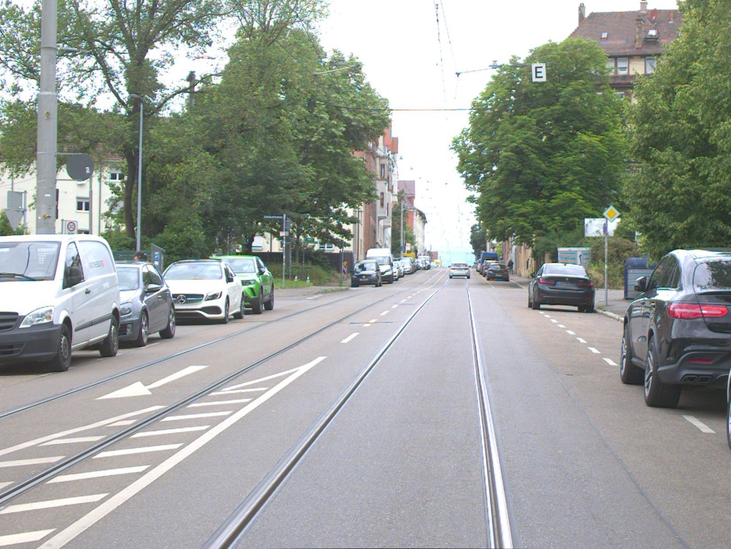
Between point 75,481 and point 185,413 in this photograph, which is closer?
point 75,481

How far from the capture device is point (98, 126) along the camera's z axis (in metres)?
67.3

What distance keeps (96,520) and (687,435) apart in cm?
679

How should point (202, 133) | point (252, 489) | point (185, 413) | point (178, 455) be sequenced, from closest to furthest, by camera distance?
point (252, 489) < point (178, 455) < point (185, 413) < point (202, 133)

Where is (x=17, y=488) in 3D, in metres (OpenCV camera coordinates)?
(-2.25, 1.37, 10.17)

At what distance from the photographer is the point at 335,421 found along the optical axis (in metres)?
14.0

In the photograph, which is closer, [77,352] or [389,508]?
[389,508]

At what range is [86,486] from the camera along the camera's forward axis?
1024cm

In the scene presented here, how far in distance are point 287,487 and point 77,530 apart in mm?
1941

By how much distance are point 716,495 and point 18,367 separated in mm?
13324

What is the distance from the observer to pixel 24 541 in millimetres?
8295

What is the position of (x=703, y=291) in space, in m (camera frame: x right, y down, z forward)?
(3.41, 0.17, 15.74)

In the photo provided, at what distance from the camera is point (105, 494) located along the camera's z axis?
10026 mm

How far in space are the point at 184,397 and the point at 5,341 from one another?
468cm

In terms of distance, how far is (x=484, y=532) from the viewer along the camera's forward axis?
8.64 meters

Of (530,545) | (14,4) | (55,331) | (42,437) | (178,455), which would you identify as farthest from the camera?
(14,4)

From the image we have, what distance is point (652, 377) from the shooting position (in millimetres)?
19090

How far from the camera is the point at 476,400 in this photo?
53.3ft

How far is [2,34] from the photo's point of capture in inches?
2841

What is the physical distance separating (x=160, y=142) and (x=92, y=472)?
6315 cm

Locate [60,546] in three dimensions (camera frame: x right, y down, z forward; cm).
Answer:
(-159, 140, 818)

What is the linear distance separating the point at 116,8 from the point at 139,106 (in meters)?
6.58

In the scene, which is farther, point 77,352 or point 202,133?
point 202,133
